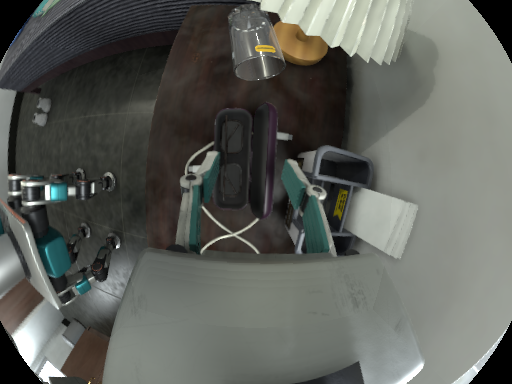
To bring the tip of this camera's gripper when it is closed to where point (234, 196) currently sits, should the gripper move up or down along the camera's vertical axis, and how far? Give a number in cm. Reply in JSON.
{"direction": "down", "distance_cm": 2.6}

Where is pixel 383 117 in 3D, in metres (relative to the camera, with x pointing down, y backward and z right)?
(-0.102, -0.176, 0.175)

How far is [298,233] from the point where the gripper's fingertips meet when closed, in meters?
0.094

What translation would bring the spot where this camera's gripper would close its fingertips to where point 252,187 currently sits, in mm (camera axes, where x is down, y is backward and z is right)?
(13, -74, -1)

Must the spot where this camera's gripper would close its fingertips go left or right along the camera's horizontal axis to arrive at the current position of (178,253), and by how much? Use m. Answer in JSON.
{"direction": "left", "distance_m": 0.022}

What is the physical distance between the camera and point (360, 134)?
0.230 m

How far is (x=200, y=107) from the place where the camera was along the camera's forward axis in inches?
9.20

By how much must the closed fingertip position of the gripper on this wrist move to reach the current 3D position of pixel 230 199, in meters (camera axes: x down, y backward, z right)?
(0.031, -0.089, -0.035)

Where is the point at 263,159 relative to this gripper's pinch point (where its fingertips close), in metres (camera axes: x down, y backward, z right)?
(-0.024, -0.057, 0.014)

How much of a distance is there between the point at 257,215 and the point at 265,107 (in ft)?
0.467

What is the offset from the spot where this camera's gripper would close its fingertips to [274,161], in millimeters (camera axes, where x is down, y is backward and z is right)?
(-16, -24, 25)

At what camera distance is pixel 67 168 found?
58.9 centimetres

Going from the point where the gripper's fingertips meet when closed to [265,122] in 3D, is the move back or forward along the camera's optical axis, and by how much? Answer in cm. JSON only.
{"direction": "forward", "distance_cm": 4.6}

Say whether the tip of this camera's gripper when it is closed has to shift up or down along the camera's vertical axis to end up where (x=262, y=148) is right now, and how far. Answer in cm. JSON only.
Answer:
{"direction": "up", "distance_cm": 4.0}

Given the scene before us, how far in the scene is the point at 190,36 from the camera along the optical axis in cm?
20.0

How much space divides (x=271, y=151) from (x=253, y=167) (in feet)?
0.181

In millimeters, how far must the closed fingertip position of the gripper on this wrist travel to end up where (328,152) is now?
98

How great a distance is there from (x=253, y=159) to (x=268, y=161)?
0.167 feet

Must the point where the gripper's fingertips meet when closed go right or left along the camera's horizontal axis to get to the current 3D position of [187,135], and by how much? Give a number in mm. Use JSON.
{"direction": "left", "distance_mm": 101}

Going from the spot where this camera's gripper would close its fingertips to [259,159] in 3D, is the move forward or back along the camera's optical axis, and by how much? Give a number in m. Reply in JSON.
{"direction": "forward", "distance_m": 0.065}
